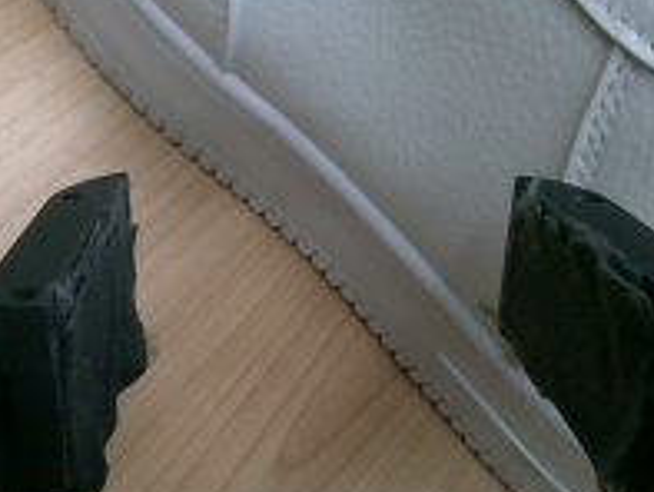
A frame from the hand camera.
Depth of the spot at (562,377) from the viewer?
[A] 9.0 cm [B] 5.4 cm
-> [A] 9.0 cm
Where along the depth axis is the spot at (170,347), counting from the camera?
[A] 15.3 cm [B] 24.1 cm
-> [A] 15.3 cm
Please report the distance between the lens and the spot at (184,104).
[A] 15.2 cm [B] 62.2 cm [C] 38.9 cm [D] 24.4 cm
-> [A] 15.2 cm
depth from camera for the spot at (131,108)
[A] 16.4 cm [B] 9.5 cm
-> [A] 16.4 cm
